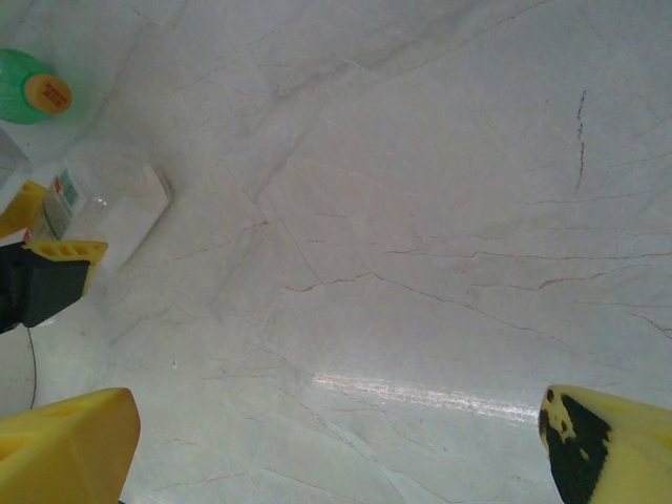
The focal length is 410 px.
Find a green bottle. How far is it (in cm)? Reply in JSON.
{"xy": [34, 95], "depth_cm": 32.9}
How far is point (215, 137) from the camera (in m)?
0.293
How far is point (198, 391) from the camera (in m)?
0.337
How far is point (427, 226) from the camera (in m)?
0.224
